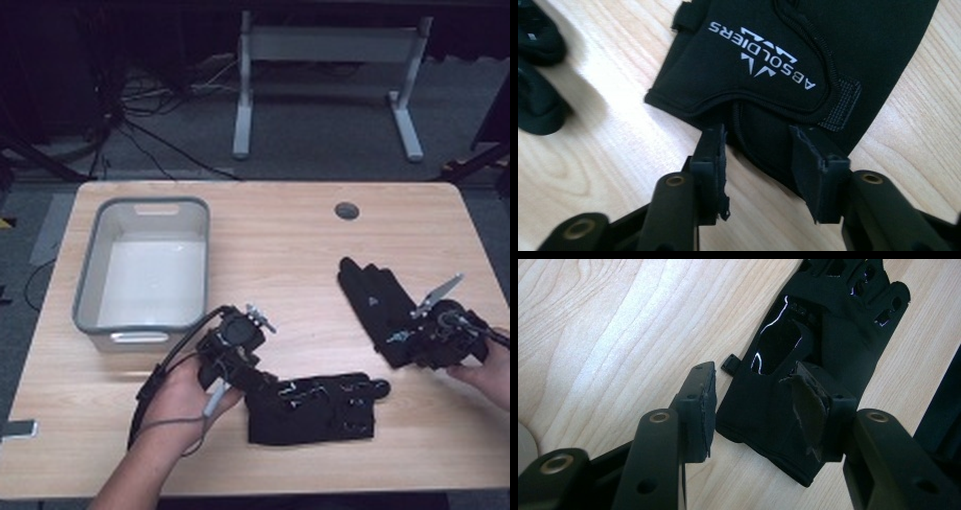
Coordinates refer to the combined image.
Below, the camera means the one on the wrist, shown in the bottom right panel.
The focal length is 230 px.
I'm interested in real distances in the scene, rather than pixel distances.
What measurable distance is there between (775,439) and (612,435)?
105mm

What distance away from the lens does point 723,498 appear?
0.505 ft

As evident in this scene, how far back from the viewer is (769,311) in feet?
0.561

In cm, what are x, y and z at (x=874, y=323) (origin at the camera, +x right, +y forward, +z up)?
(10.8, 18.0, 4.9)

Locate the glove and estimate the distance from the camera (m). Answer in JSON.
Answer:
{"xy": [842, 346], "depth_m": 0.162}

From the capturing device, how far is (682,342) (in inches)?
6.41

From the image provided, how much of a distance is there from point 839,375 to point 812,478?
0.237 feet

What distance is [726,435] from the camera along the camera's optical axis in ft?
0.499

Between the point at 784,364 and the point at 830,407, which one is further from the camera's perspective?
the point at 784,364

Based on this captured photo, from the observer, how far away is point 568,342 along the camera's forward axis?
149 mm

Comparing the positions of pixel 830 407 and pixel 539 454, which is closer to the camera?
pixel 830 407

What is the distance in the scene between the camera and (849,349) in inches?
6.45

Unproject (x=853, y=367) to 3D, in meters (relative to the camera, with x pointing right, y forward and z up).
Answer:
(0.082, 0.163, 0.013)

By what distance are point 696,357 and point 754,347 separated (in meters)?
0.043

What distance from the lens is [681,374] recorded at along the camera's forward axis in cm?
16.0

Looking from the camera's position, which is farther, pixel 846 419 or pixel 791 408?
pixel 791 408

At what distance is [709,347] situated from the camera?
16.6 centimetres

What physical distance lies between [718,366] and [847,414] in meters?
0.106
